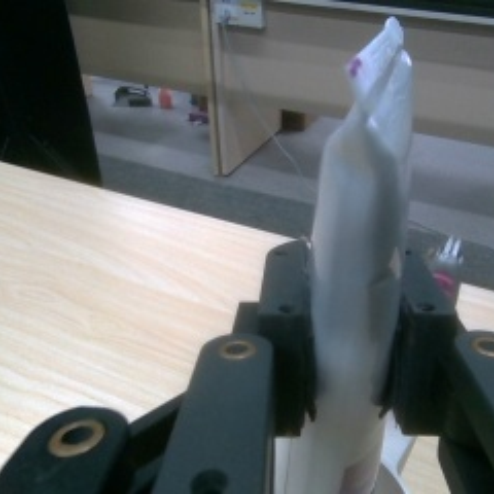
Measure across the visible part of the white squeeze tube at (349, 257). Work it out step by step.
Actual size ≈ 1.5 cm
Edge pixels: (311, 252), (399, 264)
Apparent size = √((399 - 311)² + (264 - 252)²) = 89 px
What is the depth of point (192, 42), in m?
1.576
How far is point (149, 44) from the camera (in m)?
1.647
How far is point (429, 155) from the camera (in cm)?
209.1
